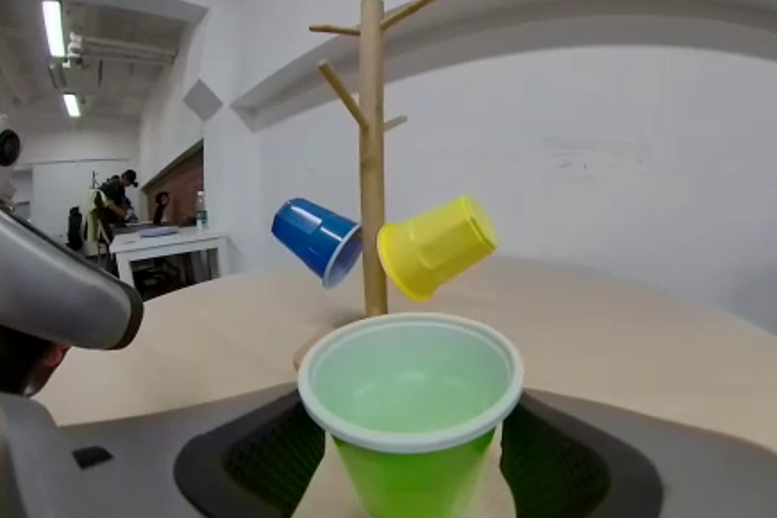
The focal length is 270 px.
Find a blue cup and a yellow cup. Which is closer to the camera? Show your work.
Blue cup: pixel (324, 240), depth ≈ 22.3 cm
Yellow cup: pixel (434, 245), depth ≈ 19.2 cm
Comparison: 19.2 < 22.3
Closer to the camera: yellow cup
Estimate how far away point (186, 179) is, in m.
2.305
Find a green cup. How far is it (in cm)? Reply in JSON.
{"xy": [411, 395], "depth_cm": 11.1}
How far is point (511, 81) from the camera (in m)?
0.660
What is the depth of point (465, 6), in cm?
62.0
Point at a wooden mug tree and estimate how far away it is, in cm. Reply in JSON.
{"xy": [367, 109], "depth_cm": 20.6}
